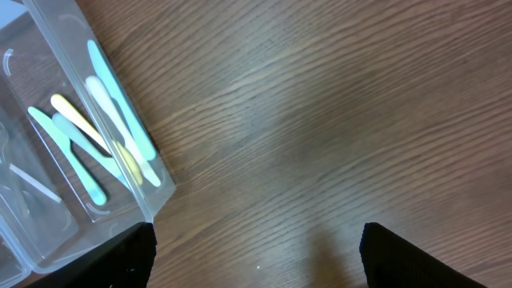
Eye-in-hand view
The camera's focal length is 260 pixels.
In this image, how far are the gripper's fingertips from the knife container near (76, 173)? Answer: ~15.8 in.
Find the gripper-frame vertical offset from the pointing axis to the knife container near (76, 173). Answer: 5.3 in down.
